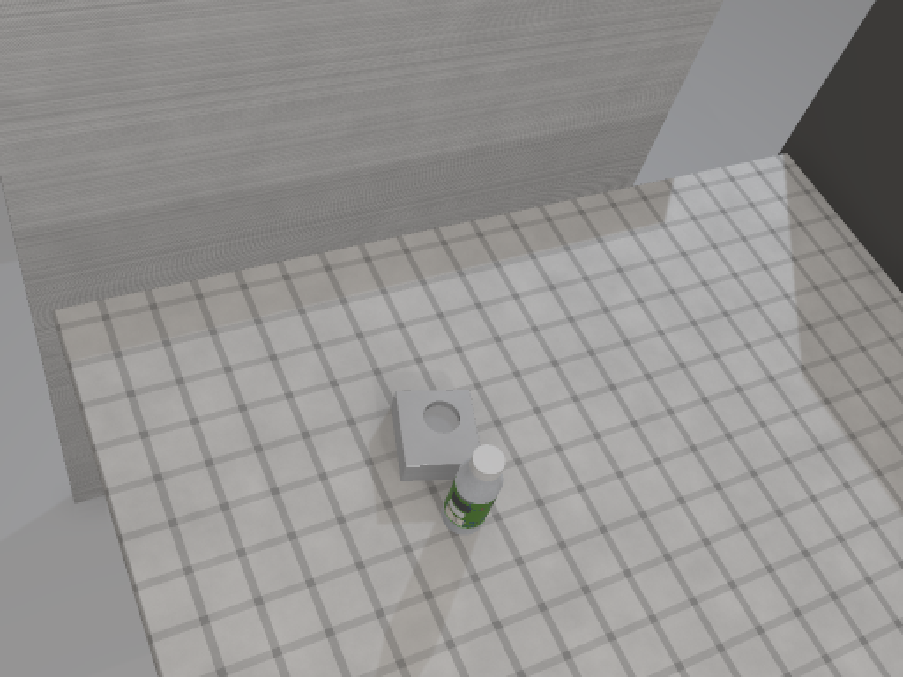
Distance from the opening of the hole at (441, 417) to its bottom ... 9 millimetres
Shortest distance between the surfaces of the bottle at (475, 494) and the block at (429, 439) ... 18 millimetres
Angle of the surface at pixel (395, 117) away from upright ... 0°
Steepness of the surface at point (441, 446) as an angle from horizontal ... 0°
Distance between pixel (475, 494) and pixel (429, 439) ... 100 millimetres
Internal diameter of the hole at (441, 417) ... 37 millimetres
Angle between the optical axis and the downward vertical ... 38°
